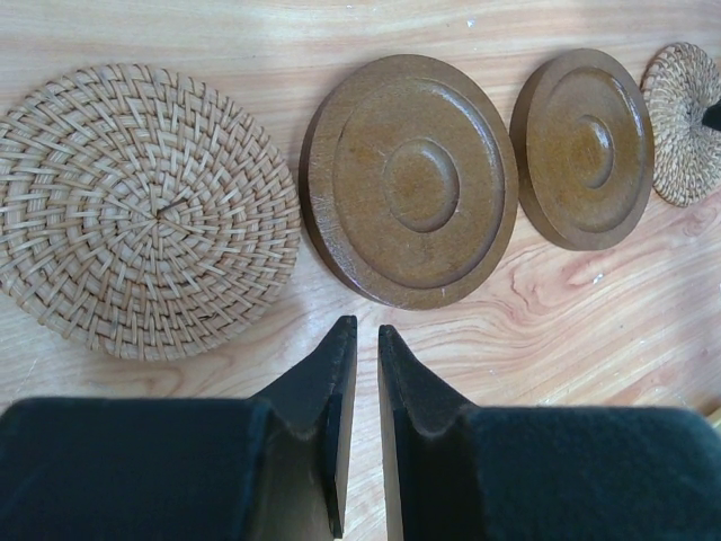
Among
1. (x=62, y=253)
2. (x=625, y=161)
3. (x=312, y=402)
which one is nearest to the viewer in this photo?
(x=312, y=402)

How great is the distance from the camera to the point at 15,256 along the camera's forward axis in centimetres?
13.1

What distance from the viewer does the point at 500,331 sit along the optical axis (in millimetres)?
231

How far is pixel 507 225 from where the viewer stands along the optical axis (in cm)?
21.4

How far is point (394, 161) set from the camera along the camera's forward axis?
190 millimetres

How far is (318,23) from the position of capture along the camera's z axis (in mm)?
175

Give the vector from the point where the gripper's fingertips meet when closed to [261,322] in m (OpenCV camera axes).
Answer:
(-0.040, 0.000, 0.023)

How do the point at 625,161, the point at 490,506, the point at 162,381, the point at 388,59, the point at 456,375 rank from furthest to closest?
1. the point at 625,161
2. the point at 456,375
3. the point at 388,59
4. the point at 162,381
5. the point at 490,506

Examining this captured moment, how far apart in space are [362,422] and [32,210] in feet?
0.48

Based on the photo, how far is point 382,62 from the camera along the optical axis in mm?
178

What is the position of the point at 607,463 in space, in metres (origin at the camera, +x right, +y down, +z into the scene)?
(0.017, 0.014, 0.031)

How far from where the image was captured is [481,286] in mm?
223

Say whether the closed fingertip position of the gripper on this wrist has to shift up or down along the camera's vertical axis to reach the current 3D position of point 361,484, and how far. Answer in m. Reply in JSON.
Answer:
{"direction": "down", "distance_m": 0.076}

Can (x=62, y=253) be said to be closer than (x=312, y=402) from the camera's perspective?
No

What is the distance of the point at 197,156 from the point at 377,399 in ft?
0.41

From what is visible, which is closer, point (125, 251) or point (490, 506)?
point (490, 506)

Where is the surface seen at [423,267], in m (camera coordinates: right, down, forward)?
(0.025, -0.003, 0.195)

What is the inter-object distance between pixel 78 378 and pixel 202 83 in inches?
4.28

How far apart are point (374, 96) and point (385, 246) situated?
61mm

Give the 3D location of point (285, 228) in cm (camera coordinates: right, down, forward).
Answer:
(-3.1, -1.8, 16.7)

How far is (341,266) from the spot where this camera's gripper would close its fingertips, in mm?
35

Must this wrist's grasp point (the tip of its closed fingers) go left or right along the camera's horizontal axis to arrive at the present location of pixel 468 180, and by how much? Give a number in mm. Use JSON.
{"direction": "right", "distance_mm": 48}

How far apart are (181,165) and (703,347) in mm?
376

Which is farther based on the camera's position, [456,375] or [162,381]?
[456,375]

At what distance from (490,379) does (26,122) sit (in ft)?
0.72

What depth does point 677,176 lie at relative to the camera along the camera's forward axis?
0.29 meters

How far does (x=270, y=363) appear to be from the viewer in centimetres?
17.5
